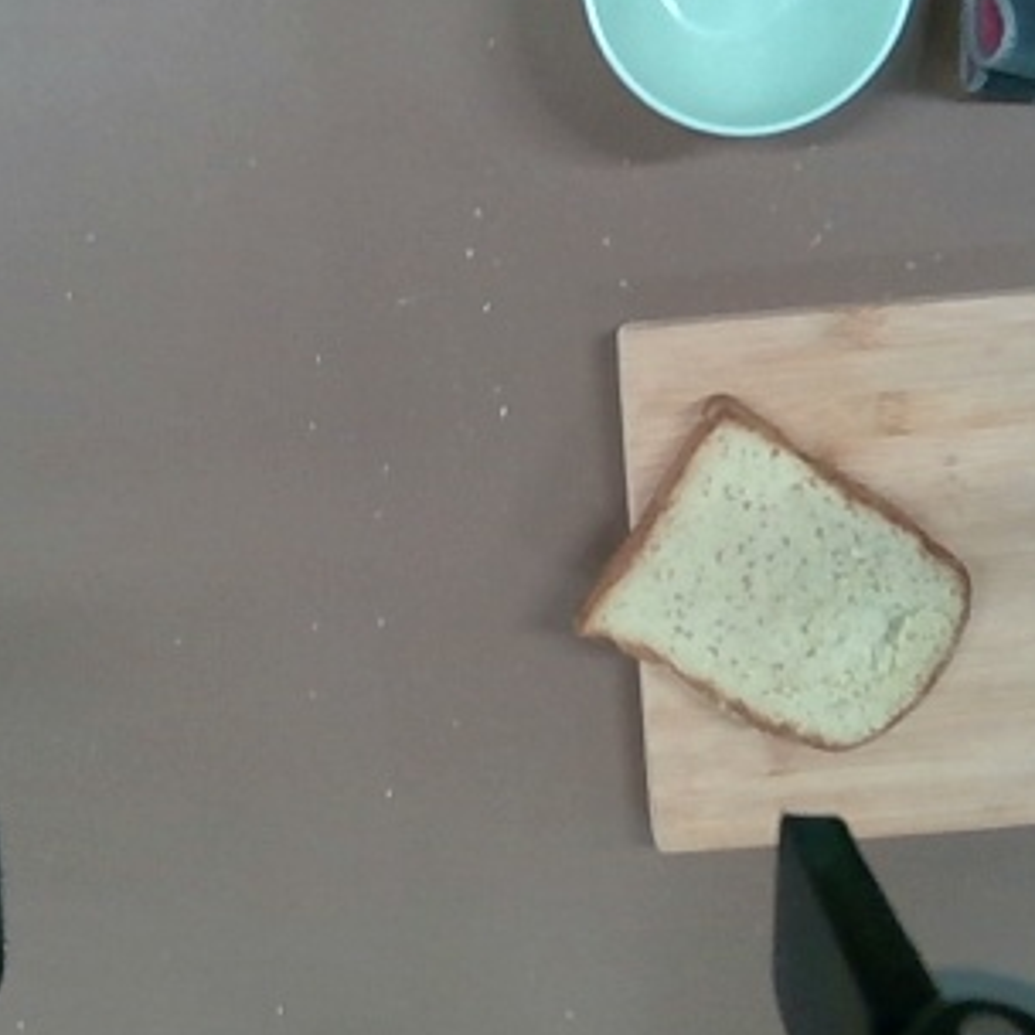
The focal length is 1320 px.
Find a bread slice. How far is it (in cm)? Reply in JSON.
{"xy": [788, 590], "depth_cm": 54.1}
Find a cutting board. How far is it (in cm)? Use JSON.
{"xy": [975, 410], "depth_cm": 54.4}
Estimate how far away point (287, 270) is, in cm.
55.1
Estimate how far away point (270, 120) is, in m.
0.539
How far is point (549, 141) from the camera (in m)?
0.540
